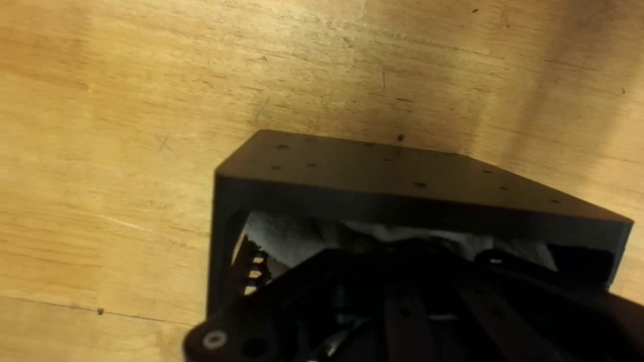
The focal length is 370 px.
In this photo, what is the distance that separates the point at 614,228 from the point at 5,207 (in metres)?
0.322

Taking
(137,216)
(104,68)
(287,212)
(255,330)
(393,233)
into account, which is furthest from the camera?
(137,216)

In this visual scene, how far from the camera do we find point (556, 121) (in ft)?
0.802

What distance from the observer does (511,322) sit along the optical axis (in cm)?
8.5

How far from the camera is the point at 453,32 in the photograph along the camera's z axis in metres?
0.228

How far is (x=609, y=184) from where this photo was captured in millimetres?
257

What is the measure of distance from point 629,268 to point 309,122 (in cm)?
26.0

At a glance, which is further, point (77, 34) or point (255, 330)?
point (77, 34)

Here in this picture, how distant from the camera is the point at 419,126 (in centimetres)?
24.1

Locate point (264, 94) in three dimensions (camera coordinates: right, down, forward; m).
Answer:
(-0.037, -0.056, 0.231)

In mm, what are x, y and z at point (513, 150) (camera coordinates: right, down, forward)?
(127, -22, 248)

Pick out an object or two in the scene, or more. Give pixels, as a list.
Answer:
- white cloth (282, 239)

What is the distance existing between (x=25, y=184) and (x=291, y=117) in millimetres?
176

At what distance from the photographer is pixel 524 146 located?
0.247 metres

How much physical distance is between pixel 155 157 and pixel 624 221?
0.777 feet

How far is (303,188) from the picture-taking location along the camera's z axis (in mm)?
107

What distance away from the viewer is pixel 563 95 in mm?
241

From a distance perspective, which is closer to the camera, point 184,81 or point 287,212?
point 287,212
